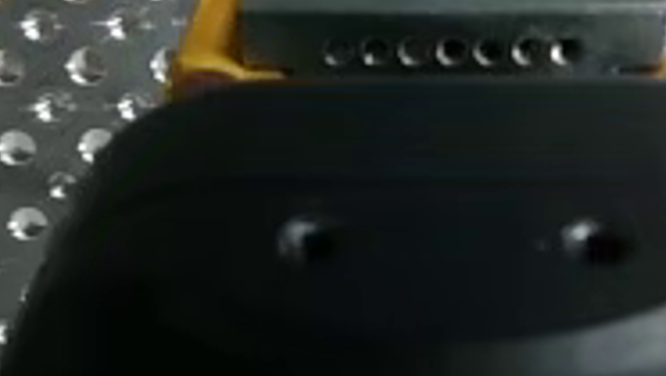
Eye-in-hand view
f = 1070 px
[request] Tell me how far into the scene the spot at [130, 349] sits, measured from the camera. [cm]
[reply] 7.5
[request] Identify whichever of the spot at [152, 84] and the connector seen at [456, 19] lies farther from the camera.
[reply] spot at [152, 84]
[request] Can you tell how far the spot at [51, 12] is from the camera? [cm]
[reply] 26.1
[request] How far into the scene is the spot at [84, 270], counting from the camera? [cm]
[reply] 8.2
[request] Estimate the camera's range to the spot at [245, 134]. [cm]
[reply] 8.9
[request] Tell me the distance from the viewpoint to the spot at [431, 1]. [cm]
[reply] 11.9
[request] What's the 3D distance the connector seen at [456, 19] to the spot at [245, 134]? [cm]
[reply] 3.8
